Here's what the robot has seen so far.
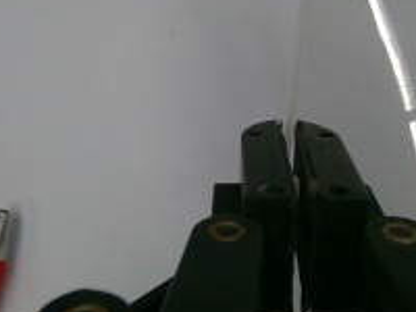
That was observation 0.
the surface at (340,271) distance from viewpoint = 2.9 inches
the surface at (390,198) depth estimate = 6.7 inches
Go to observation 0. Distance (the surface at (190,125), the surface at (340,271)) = 4.3 inches
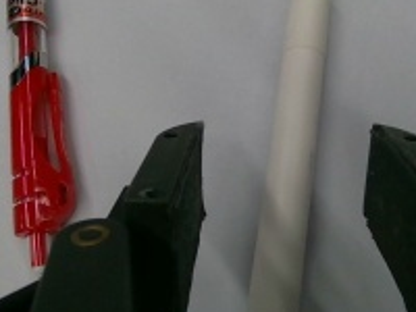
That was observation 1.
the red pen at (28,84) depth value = 5.4 inches
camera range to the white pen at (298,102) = 5.0 inches
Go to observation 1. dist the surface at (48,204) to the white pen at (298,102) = 3.0 inches
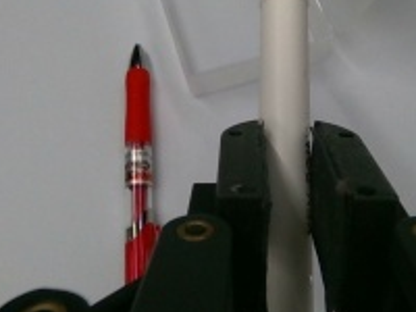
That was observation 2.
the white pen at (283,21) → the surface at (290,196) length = 1.5 inches
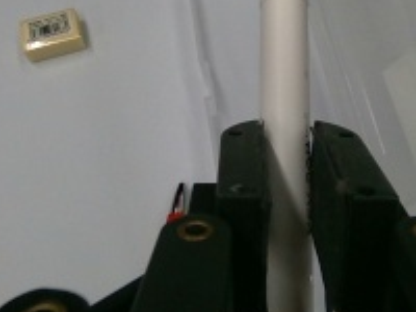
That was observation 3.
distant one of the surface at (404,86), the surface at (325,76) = the surface at (325,76)
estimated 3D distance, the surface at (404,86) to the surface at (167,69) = 5.1 inches
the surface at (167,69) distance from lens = 10.1 inches
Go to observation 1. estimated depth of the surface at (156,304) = 3.0 inches
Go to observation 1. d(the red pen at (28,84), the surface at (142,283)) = 3.4 inches
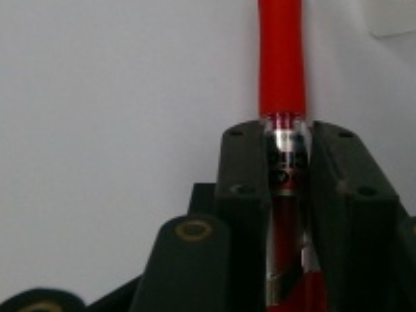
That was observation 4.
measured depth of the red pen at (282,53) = 3.6 inches
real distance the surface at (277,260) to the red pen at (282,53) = 1.6 inches
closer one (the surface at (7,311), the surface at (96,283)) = the surface at (7,311)
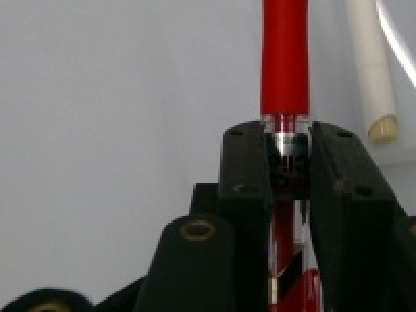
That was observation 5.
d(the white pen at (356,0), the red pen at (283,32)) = 4.8 inches
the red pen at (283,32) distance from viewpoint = 3.5 inches
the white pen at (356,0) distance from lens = 7.5 inches
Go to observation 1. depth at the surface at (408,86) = 5.2 inches
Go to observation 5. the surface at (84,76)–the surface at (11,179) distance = 2.1 inches
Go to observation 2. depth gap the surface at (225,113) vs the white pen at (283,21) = 4.5 inches
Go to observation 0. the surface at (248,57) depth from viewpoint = 7.2 inches
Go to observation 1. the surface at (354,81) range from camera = 5.3 inches
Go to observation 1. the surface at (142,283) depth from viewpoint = 3.0 inches
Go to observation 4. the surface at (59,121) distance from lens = 5.1 inches
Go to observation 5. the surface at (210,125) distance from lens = 7.3 inches
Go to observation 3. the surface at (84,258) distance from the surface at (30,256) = 1.0 inches
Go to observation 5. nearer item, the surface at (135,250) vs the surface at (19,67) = the surface at (135,250)
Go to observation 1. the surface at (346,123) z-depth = 5.2 inches
